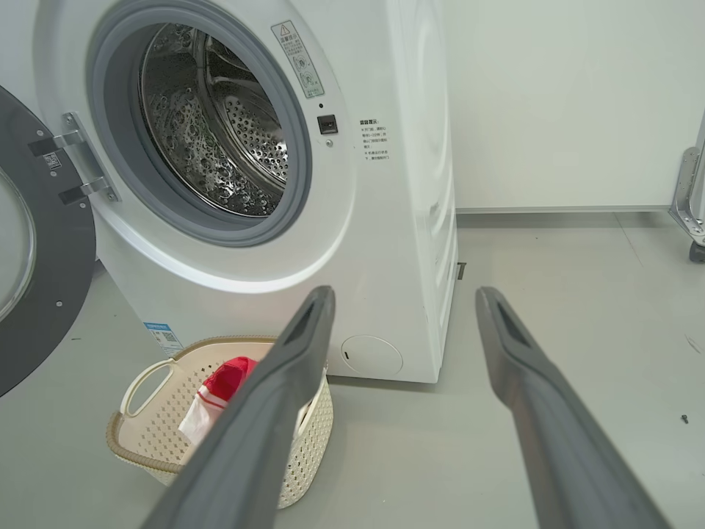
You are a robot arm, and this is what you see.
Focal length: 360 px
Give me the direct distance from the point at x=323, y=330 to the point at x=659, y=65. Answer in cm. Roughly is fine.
112 cm
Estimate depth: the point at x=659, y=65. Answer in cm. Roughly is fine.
79 cm
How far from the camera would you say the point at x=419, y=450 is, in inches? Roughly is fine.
23 in
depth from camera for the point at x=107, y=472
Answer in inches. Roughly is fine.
26 in
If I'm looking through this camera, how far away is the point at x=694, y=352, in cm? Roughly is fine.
61 cm
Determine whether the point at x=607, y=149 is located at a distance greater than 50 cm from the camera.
Yes
